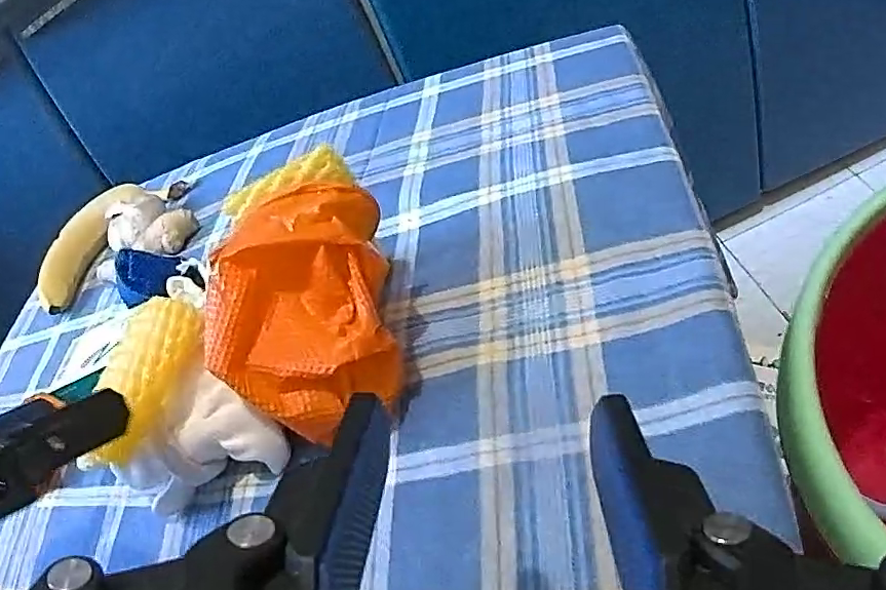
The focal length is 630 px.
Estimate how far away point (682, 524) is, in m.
0.080
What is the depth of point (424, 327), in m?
0.286
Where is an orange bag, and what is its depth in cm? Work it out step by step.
Pixel: (294, 327)
Opposite edges: (279, 194), (315, 440)
Apparent size = sqrt((315 - 279)^2 + (440 - 194)^2) = 249 px
Real size ≈ 10.0 cm
Distance from the camera = focal length * real size / apparent size = 630 * 10.0 / 249 = 25.3 cm
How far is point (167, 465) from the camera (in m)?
0.227
